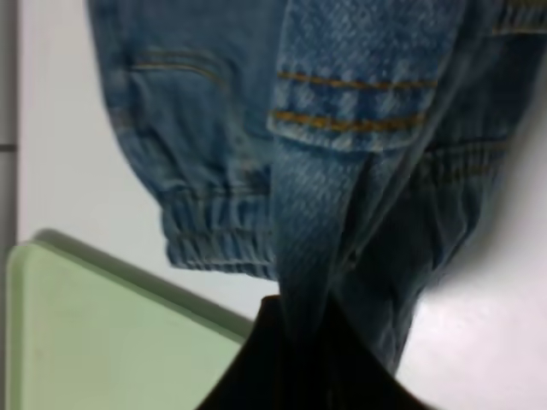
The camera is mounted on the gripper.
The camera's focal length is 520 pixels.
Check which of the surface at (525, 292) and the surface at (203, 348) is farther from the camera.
the surface at (203, 348)
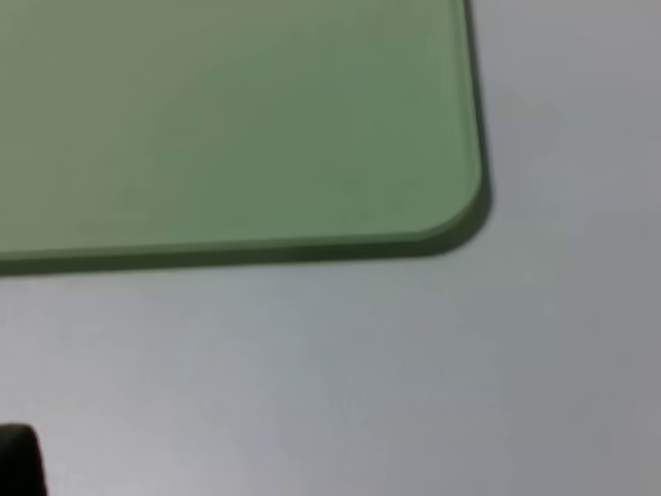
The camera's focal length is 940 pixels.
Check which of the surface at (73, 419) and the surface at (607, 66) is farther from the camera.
the surface at (607, 66)
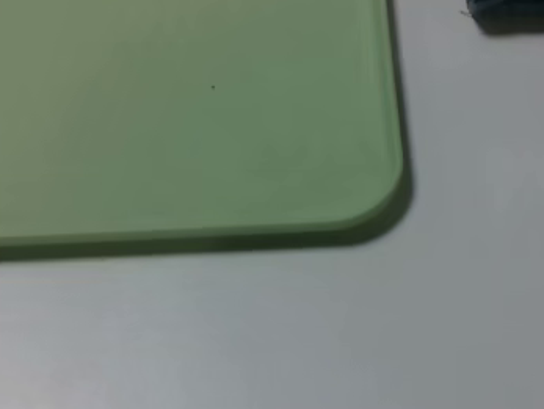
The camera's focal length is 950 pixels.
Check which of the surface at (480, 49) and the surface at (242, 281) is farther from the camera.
the surface at (480, 49)
